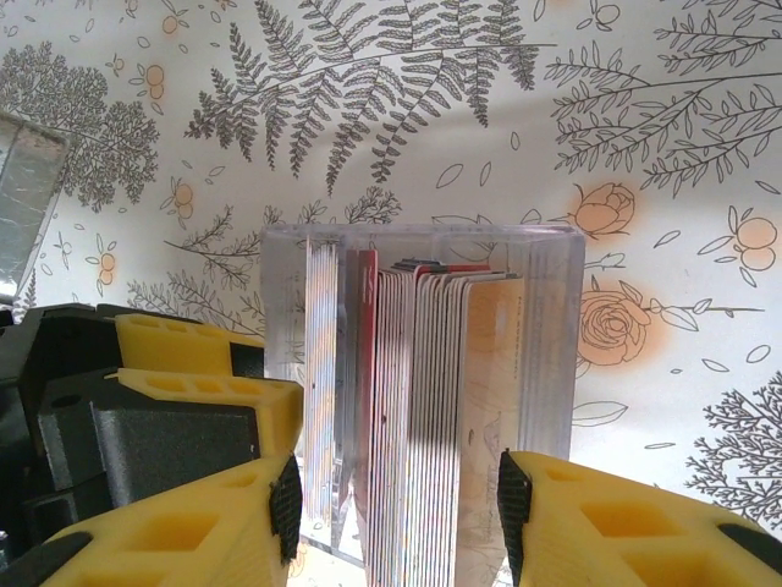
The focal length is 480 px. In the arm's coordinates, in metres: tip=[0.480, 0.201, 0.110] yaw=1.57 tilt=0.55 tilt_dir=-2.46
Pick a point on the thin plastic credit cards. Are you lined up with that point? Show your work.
Thin plastic credit cards: pixel (427, 402)
Where the gripper would land: (421, 453)
Error right in the image ≈ 0.001 m
Error up in the image ≈ 0.012 m
Image right, in the arm's axes = (cos(yaw), sin(yaw)) = (cos(1.57), sin(1.57)) = (0.001, 1.000)
Image up, in the arm's axes = (-sin(yaw), cos(yaw)) = (-1.000, 0.001)
Move = error right × image right + error up × image up = 0.001 × (0.001, 1.000) + 0.012 × (-1.000, 0.001) = (-0.012, 0.001) m
New position = tip + move = (0.480, 0.201) + (-0.012, 0.001) = (0.468, 0.202) m
Distance to move = √((-0.012)² + 0.001²) = 0.012 m
Lined up (within 0.02 m)? 0.012 < 0.02, so yes
